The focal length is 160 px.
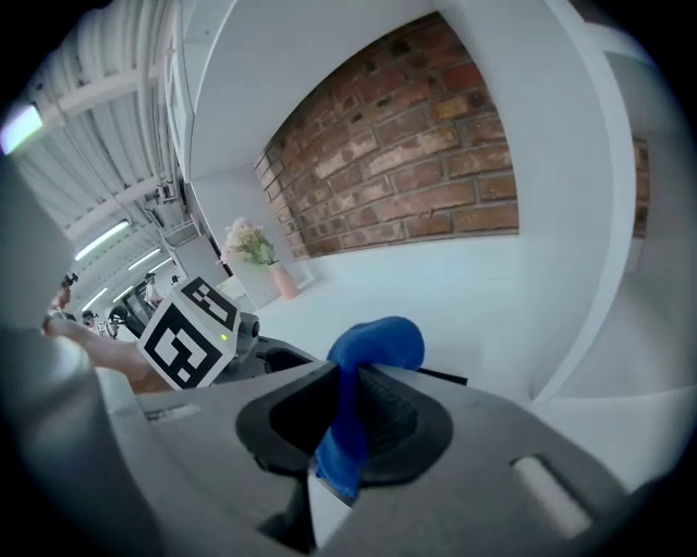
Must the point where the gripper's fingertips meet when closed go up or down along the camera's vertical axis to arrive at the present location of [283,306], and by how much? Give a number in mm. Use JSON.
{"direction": "down", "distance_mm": 41}

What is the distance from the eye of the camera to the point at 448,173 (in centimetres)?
27.8

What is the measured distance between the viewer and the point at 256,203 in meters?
0.540

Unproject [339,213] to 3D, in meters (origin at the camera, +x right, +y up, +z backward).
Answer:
(-0.032, 0.203, -0.505)

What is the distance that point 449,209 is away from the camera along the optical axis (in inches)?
12.43

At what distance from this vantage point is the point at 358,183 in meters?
0.411

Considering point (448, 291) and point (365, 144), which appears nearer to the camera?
point (448, 291)

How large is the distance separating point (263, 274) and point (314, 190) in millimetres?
344

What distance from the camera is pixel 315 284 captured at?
573 millimetres

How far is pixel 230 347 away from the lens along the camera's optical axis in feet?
0.316

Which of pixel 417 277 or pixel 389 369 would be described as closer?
pixel 389 369

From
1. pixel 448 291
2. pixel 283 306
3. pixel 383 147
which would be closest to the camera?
pixel 448 291

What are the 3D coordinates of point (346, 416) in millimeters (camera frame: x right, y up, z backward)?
(-2, -97, -95)

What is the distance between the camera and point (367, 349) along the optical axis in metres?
0.106

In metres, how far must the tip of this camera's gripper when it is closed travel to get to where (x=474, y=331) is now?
0.195

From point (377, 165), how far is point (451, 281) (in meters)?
0.317

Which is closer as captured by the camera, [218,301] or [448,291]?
[218,301]

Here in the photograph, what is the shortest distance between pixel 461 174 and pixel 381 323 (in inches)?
13.62

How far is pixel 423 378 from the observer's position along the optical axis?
76 mm

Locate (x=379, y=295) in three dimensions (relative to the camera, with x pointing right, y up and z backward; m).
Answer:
(0.067, -0.041, -0.359)

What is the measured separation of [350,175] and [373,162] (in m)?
0.079

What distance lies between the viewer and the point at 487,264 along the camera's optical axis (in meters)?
0.247

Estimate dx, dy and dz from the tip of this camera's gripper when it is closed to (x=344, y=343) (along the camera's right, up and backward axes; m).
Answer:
(0.004, 0.007, -0.002)

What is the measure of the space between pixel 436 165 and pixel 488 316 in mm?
304

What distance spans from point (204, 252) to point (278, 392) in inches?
107.57

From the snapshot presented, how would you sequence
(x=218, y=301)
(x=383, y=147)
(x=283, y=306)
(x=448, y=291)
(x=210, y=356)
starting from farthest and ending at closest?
(x=283, y=306) → (x=383, y=147) → (x=448, y=291) → (x=218, y=301) → (x=210, y=356)

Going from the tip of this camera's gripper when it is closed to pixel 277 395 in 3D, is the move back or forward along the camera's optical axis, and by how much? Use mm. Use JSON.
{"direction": "back", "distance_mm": 49}
